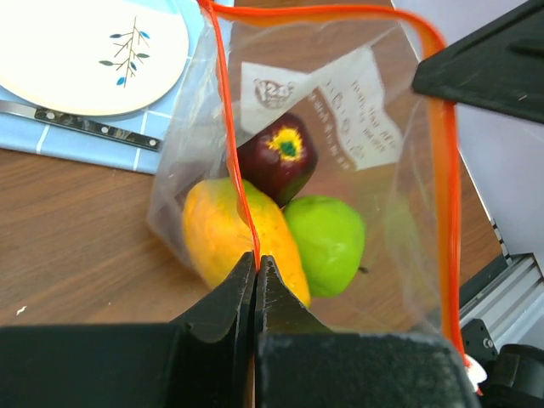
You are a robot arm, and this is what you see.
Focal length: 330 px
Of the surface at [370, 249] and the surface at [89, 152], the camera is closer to the surface at [89, 152].
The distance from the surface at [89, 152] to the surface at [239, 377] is 324 millimeters.
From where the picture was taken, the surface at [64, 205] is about 307 millimeters away.
